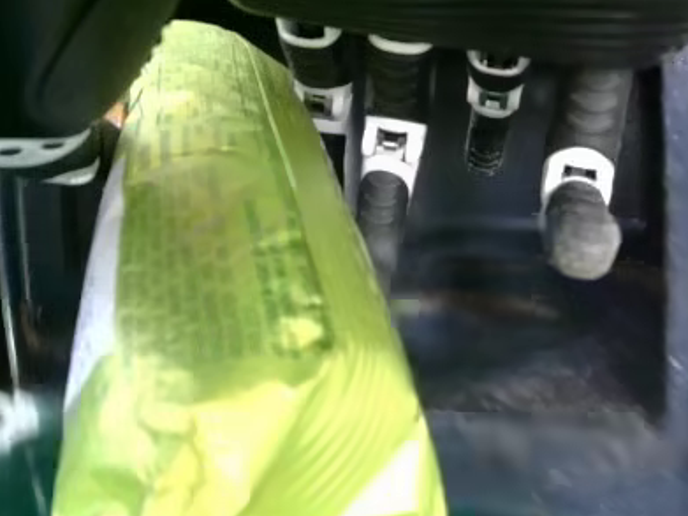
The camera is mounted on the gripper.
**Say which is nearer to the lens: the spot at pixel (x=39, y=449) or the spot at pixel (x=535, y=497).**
spot at pixel (x=535, y=497)

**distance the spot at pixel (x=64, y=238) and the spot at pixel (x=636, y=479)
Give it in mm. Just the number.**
302

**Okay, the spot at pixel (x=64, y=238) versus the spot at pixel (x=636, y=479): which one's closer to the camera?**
spot at pixel (x=636, y=479)

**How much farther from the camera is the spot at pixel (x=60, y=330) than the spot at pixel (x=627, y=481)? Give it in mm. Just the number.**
146

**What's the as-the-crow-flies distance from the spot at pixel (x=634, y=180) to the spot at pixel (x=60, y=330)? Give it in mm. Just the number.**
295

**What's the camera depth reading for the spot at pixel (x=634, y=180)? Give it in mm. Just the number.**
181

